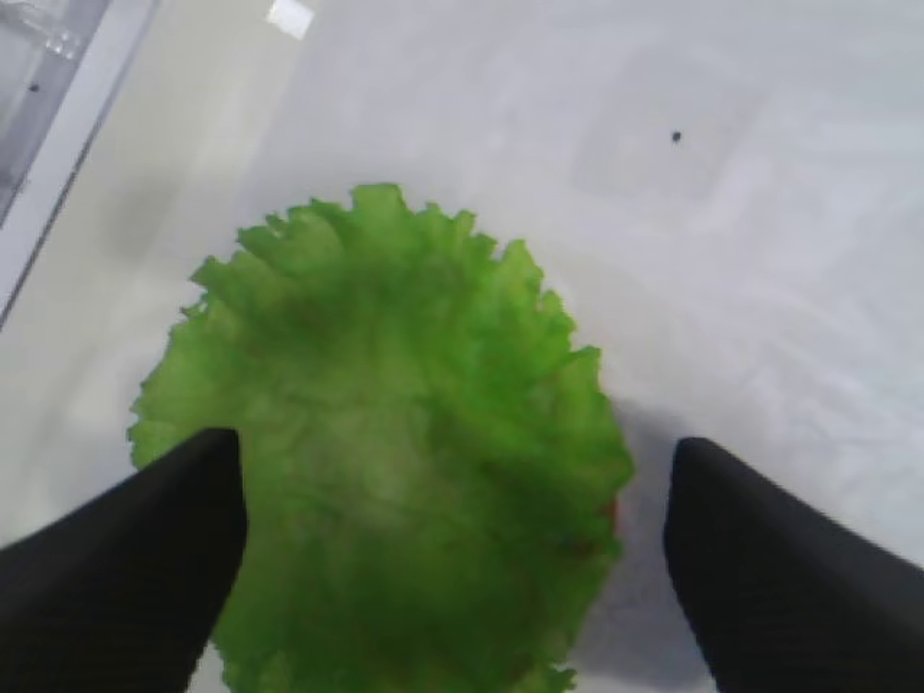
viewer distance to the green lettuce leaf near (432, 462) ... 15cm.
